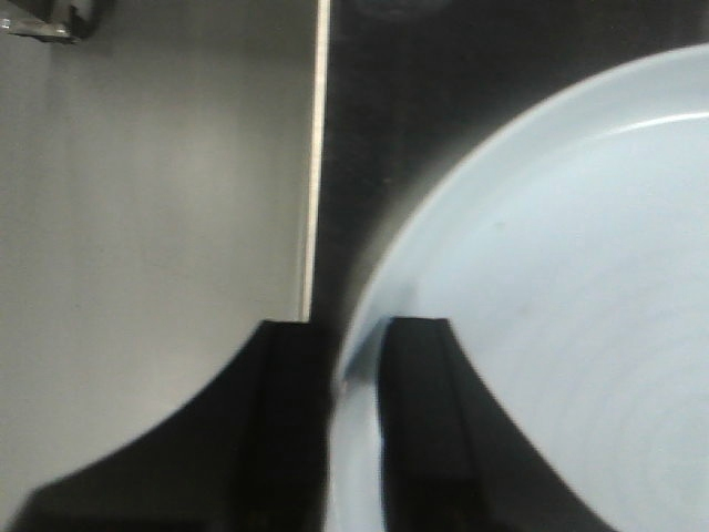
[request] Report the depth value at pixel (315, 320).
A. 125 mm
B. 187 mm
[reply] A. 125 mm
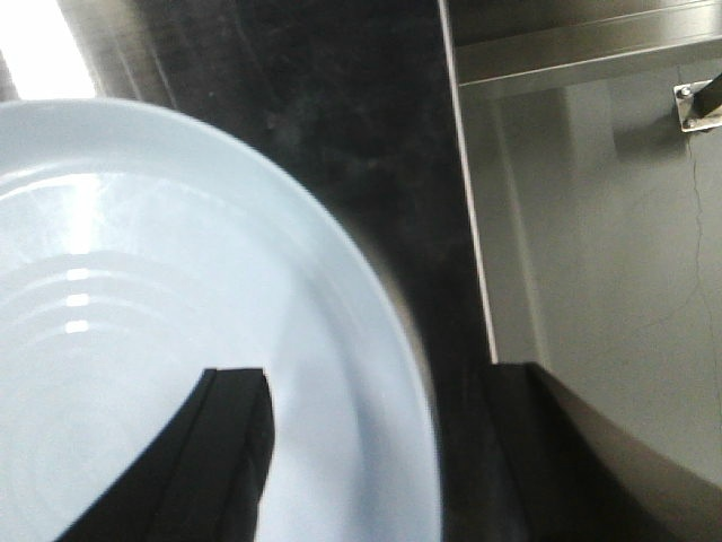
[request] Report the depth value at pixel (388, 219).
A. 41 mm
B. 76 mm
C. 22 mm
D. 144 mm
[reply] D. 144 mm
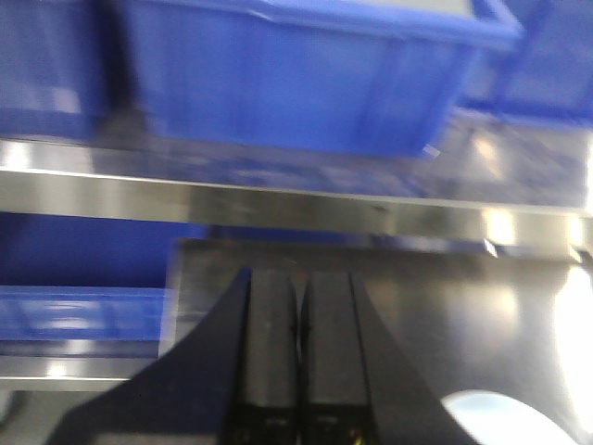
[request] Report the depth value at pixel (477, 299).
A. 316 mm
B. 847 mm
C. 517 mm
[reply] C. 517 mm
